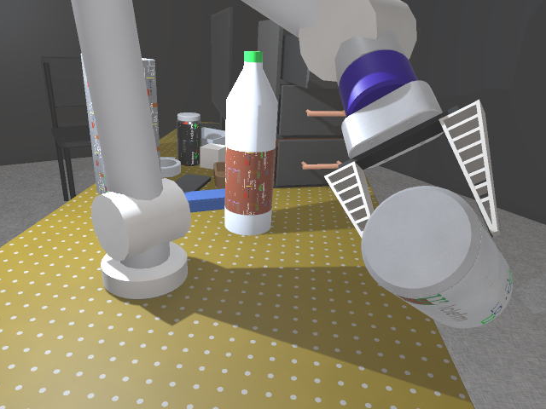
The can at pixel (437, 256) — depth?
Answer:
24 centimetres
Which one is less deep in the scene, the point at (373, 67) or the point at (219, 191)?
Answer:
the point at (373, 67)
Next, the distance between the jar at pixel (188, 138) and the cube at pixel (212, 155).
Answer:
8 centimetres
